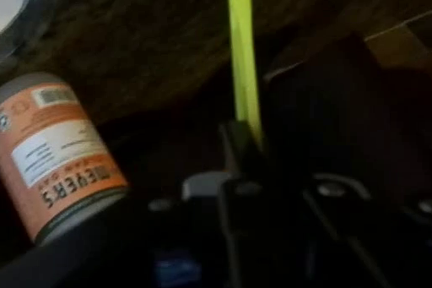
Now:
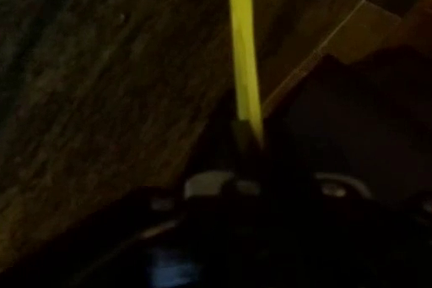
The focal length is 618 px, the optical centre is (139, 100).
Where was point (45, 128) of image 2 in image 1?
out of view
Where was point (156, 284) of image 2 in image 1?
on the gripper
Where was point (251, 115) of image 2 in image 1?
on the gripper
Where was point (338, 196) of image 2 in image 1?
on the gripper
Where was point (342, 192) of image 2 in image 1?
on the gripper
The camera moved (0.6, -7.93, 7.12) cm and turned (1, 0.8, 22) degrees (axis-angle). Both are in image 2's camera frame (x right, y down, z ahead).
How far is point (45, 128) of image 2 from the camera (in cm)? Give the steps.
Match in image 1: out of view, so can't triangulate
Depth ≈ 30.8 cm
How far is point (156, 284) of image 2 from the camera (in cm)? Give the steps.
Match in image 1: it moves with the camera, so can't triangulate
Depth ≈ 12.2 cm
